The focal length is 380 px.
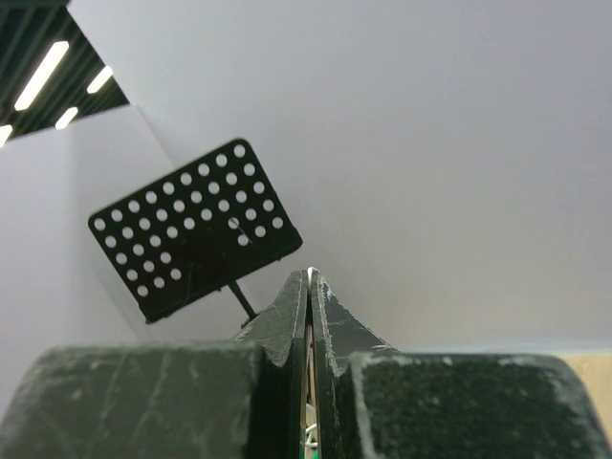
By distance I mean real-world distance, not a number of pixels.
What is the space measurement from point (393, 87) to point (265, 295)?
2.453 feet

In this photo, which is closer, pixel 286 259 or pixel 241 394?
pixel 241 394

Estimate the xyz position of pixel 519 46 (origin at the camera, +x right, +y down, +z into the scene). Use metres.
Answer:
(0.330, -0.302, 0.595)

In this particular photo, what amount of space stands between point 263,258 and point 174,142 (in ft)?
1.629

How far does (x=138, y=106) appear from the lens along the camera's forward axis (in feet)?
3.531

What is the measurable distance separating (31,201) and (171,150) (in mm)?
391

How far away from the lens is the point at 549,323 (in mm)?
794

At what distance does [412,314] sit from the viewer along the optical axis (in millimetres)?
961

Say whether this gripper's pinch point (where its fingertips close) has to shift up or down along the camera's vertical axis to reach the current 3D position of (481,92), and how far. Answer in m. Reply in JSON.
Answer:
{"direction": "up", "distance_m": 0.268}

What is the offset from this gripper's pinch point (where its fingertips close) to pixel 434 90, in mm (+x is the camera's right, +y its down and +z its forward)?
(224, -285, 539)

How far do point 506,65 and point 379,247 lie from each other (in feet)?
1.510

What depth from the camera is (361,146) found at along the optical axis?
0.813 meters

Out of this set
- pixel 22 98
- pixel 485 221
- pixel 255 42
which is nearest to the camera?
pixel 485 221

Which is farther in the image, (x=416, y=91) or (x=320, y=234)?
(x=320, y=234)

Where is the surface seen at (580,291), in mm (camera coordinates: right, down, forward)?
(527, 110, 733)

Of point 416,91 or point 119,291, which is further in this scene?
point 119,291

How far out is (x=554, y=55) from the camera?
0.580 m

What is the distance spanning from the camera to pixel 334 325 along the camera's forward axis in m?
0.091

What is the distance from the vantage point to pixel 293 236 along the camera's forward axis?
32.60 inches

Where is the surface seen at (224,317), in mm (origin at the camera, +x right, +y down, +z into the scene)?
(-269, 249, 1132)

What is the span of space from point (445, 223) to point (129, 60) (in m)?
0.926

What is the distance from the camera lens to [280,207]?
81.4 cm

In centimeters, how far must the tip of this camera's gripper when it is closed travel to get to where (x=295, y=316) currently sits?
5.4

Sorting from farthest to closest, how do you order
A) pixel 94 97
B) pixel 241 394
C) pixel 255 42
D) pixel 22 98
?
pixel 94 97
pixel 22 98
pixel 255 42
pixel 241 394

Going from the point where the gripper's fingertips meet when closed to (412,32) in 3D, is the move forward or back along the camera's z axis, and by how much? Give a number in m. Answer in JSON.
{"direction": "forward", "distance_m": 0.509}

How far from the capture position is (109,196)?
95.1 centimetres

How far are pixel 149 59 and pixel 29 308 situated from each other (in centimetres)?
66.5
